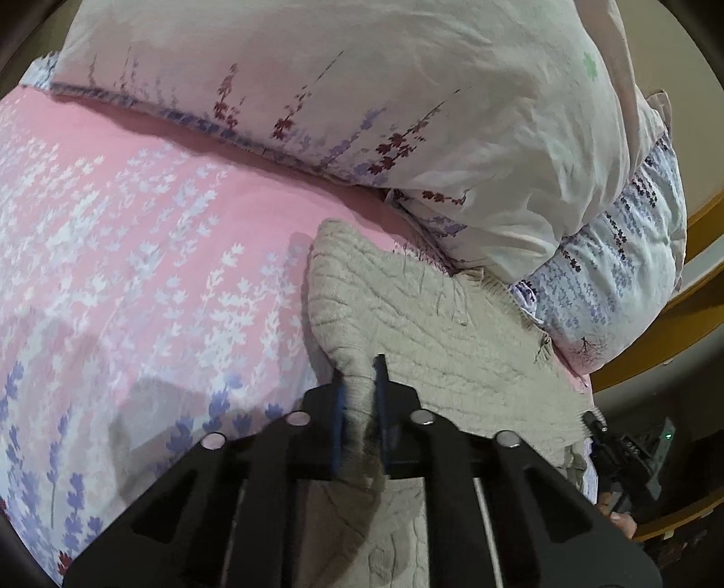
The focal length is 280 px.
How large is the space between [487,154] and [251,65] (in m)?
0.136

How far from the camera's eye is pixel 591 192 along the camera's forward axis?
0.162 m

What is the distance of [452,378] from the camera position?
181 millimetres

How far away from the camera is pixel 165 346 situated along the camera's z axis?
0.091m

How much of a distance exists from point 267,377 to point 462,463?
85mm

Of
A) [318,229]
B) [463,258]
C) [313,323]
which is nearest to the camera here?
[313,323]

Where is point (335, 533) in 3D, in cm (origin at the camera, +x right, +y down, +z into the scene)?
(-1.1, 10.4, 9.0)

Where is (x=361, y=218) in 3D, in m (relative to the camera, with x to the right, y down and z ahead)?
(0.001, -0.053, 0.188)

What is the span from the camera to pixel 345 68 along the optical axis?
10.1 cm

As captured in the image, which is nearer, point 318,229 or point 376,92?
point 376,92

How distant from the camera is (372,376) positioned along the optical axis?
112mm

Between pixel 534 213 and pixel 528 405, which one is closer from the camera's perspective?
pixel 534 213

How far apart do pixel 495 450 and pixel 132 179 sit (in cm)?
19.5

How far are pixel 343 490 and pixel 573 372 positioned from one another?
0.525 m

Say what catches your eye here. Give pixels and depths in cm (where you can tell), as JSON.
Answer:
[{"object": "pink floral bedsheet", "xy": [135, 235], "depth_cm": 9.7}, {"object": "beige cable-knit sweater", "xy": [434, 326]}]

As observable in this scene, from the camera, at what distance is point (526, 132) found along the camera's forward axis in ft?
0.392

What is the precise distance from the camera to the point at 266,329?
0.396 feet

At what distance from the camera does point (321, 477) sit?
2.59 inches
